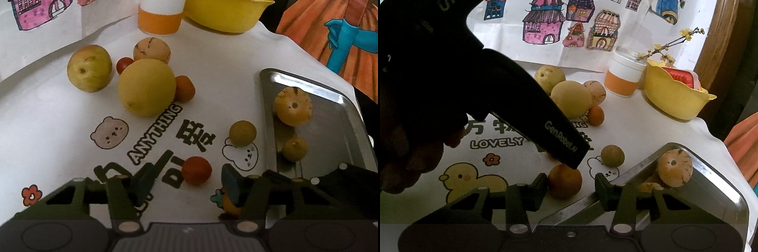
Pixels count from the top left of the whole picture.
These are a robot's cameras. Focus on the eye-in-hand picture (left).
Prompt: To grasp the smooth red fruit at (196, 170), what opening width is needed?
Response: 2.5 cm

